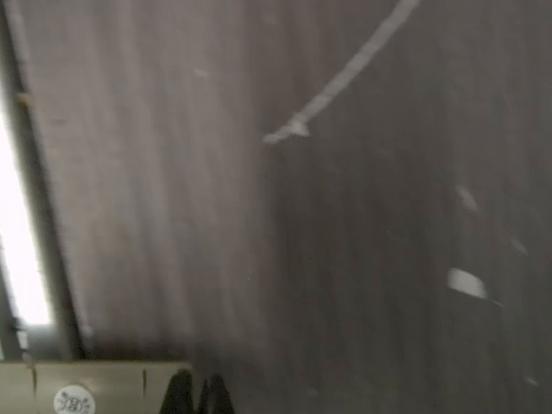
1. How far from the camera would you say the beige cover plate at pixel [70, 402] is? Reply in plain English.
About 9.2 centimetres from the camera.
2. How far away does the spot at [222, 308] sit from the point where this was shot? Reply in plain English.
About 11.1 centimetres.
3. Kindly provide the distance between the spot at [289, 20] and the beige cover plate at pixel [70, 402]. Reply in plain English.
approx 11.3 centimetres
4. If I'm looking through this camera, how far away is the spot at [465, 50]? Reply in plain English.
Approximately 11.6 centimetres.
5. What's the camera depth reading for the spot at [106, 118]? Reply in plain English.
Looks like 9.3 centimetres.
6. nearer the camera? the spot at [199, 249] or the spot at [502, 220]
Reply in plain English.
It's the spot at [199, 249].
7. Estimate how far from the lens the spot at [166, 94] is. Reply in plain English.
About 9.6 centimetres from the camera.
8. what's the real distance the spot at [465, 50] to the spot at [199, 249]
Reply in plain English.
It's about 9.2 centimetres.
